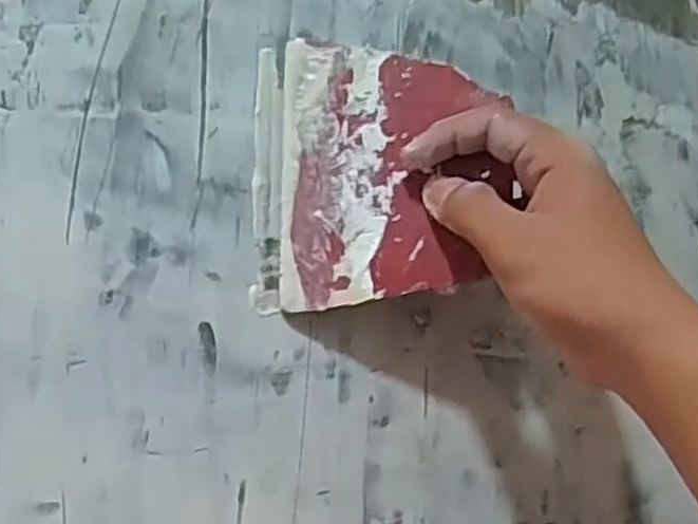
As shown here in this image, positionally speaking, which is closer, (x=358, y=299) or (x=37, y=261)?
(x=37, y=261)

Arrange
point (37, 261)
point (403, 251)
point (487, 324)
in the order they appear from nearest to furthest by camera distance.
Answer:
point (37, 261) < point (403, 251) < point (487, 324)

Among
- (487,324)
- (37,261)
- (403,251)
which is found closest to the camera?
(37,261)

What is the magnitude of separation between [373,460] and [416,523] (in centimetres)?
3.9

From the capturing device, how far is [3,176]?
1.043 ft

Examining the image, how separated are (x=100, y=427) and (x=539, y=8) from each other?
31.4cm

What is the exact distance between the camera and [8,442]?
1.017 feet

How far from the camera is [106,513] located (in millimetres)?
320

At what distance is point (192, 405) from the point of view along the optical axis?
33.9cm

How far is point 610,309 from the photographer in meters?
0.29

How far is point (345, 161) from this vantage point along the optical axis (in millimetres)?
359

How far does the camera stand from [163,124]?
1.131 ft

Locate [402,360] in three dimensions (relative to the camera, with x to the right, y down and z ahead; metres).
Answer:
(0.026, 0.048, 0.379)

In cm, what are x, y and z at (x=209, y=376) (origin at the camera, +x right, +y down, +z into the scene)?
(-6.1, 5.0, 34.3)

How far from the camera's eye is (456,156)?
0.35 metres

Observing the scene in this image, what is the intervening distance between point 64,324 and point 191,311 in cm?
5.2

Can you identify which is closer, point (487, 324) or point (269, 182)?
point (269, 182)

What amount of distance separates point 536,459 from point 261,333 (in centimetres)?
16.2

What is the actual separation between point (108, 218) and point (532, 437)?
237mm

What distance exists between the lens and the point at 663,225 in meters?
0.45

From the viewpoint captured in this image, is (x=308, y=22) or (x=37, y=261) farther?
(x=308, y=22)

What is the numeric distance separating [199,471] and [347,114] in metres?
0.17

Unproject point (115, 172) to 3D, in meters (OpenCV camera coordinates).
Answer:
(-0.099, -0.038, 0.335)
